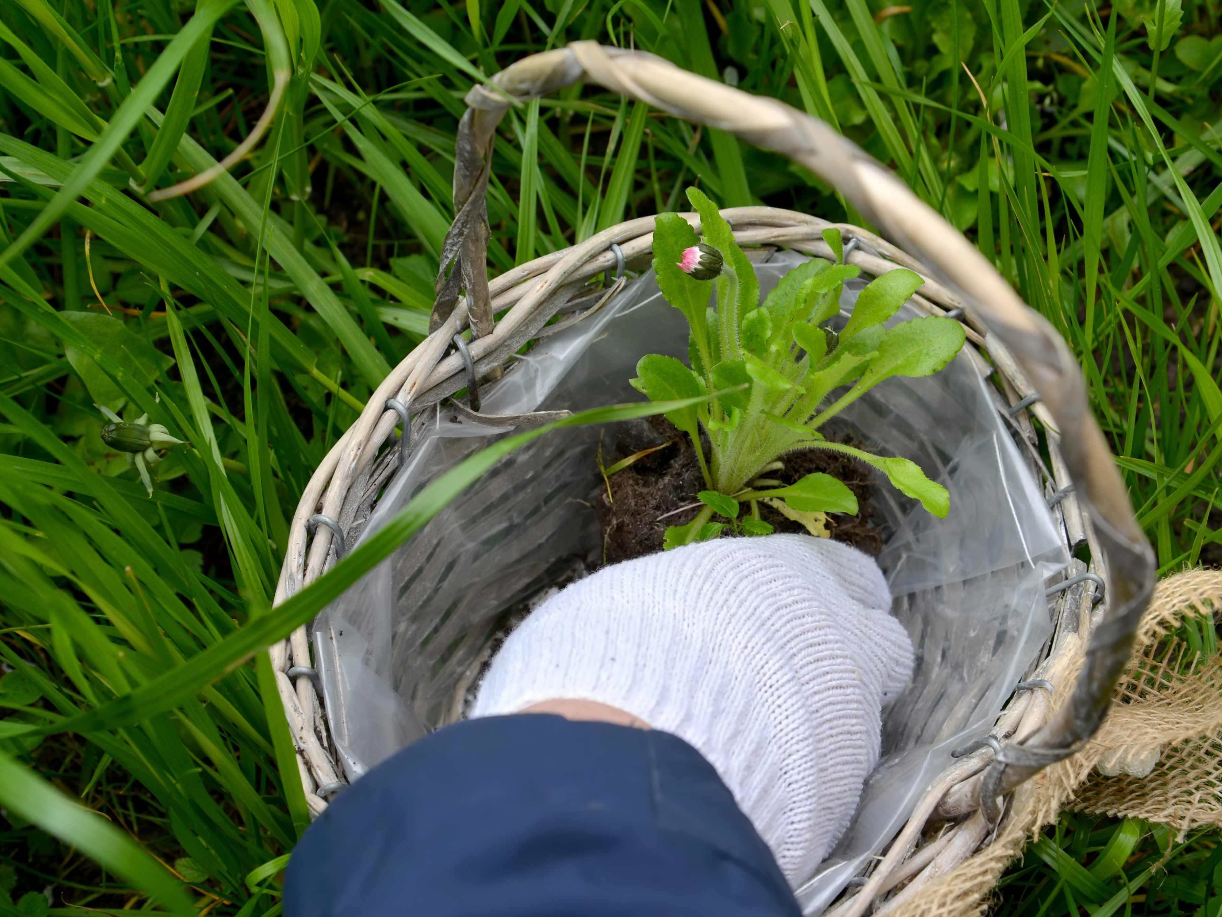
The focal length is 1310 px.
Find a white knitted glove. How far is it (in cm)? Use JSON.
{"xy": [731, 672], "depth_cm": 29.8}
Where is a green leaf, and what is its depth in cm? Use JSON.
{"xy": [678, 280], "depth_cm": 33.1}
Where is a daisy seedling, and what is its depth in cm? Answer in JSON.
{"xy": [779, 371], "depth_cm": 33.4}
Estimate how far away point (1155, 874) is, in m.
0.358
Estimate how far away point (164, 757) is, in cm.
29.7
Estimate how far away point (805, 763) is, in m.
0.302
